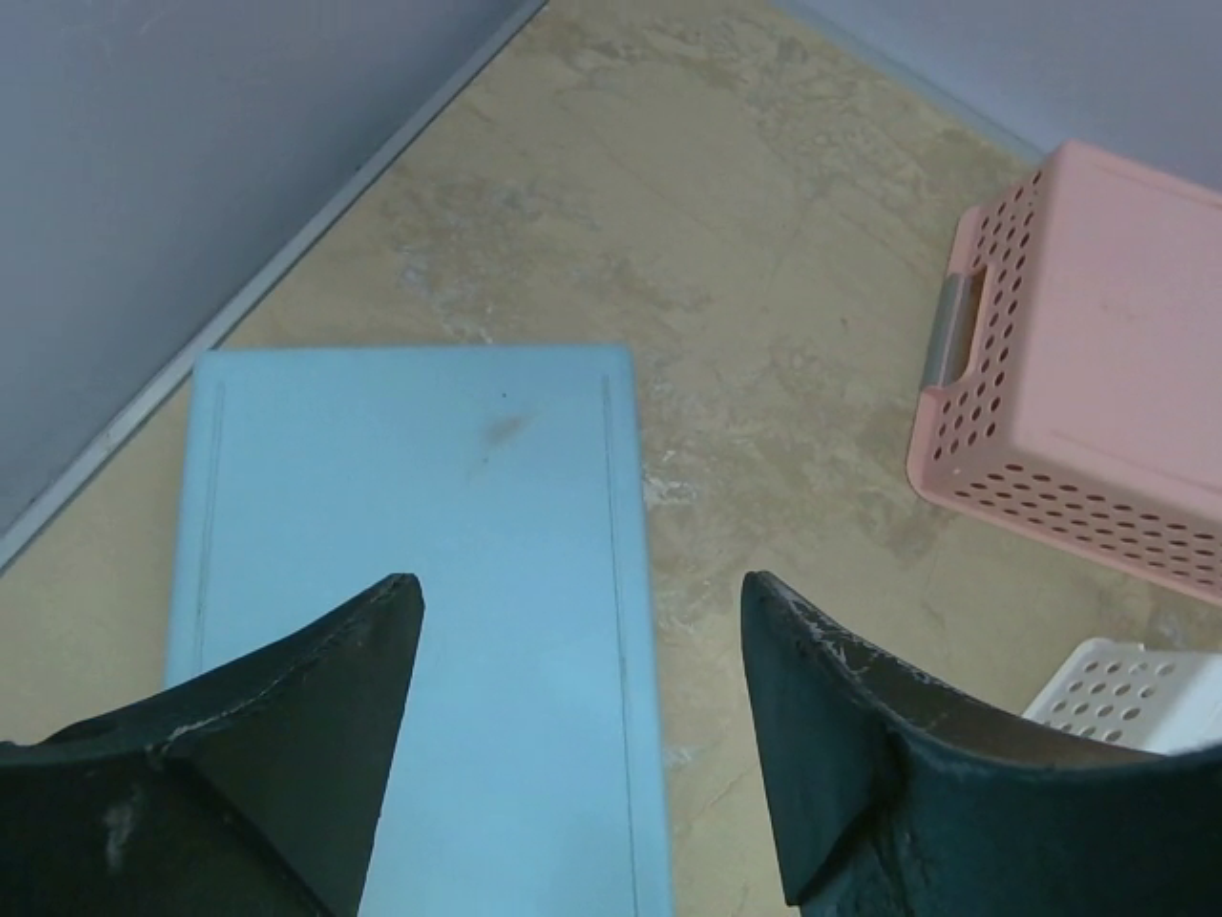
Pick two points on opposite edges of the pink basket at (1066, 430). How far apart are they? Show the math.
Real size ≈ 21.4 cm
Edge pixels: (1060, 548), (1140, 166)
Size in the image = √((1140 − 1060)² + (548 − 166)²) = 390 px
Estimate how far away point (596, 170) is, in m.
0.461
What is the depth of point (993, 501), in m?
0.408
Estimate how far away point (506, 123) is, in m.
0.464
